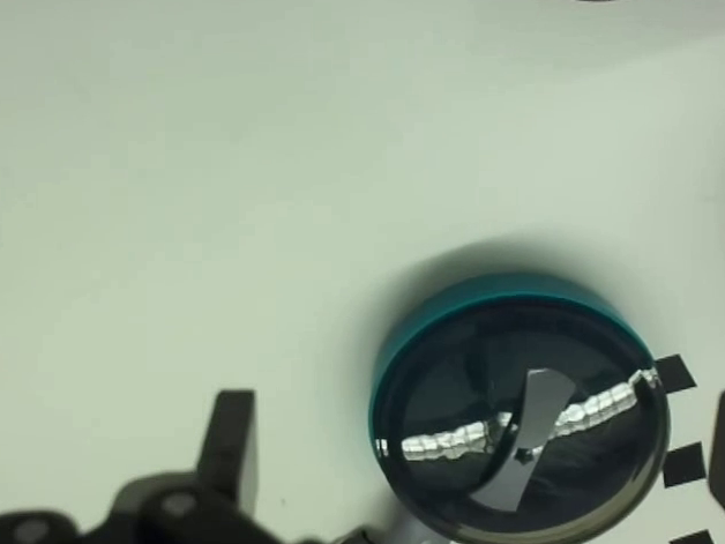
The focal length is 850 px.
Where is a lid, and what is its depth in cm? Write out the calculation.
Position in the image: (521, 397)
Endpoints: (386, 473), (656, 376)
Size in pixels = sqrt((656 - 386)**2 + (473 - 376)**2) = 287 px
Actual size ~ 11.0 cm
Depth = focal length * actual size / size in pixels = 850 * 11.0 / 287 = 32.6 cm
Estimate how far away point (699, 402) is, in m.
0.358
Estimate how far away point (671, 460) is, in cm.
37.3
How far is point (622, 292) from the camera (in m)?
0.334
